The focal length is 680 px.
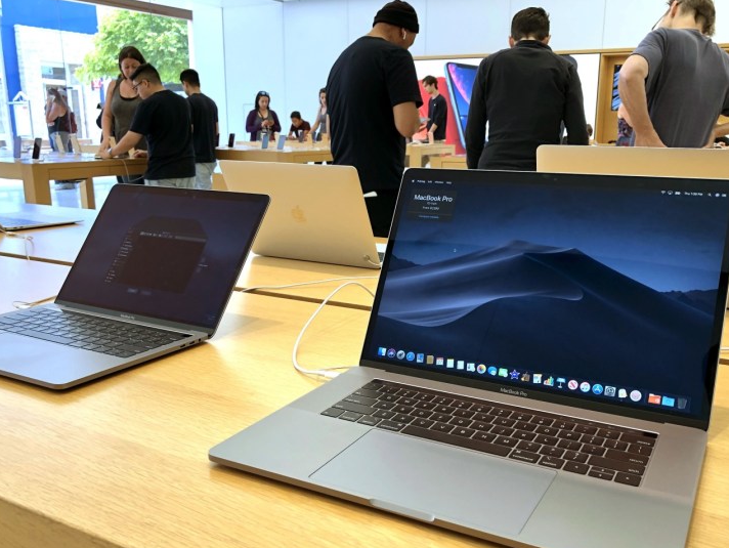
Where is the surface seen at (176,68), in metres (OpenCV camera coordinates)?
(-2.86, -3.13, 10.34)

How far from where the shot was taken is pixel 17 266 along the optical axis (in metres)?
1.44

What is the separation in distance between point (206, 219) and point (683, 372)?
71 centimetres

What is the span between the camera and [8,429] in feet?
2.32

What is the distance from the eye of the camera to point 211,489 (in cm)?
59

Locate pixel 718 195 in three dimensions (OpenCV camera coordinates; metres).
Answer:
(0.36, -0.08, 0.70)

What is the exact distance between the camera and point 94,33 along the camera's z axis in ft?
28.7

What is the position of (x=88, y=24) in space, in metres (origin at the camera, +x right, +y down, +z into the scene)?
(-3.52, -3.19, 8.67)

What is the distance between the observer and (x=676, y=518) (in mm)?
507

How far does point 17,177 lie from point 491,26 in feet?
22.3

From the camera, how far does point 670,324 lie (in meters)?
0.69

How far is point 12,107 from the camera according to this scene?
8.11m

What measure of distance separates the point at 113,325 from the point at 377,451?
56 centimetres

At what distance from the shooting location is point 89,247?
3.72ft

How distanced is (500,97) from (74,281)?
1.81 m

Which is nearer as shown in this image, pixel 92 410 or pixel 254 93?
pixel 92 410

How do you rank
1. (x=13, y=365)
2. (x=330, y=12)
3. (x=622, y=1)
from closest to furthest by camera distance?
(x=13, y=365) → (x=622, y=1) → (x=330, y=12)

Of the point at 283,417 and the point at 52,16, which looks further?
the point at 52,16

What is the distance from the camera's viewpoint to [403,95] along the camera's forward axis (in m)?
2.32

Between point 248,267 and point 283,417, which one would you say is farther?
point 248,267

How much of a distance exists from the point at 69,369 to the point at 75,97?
901 centimetres

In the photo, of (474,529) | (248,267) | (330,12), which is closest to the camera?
(474,529)

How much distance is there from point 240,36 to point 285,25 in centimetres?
80
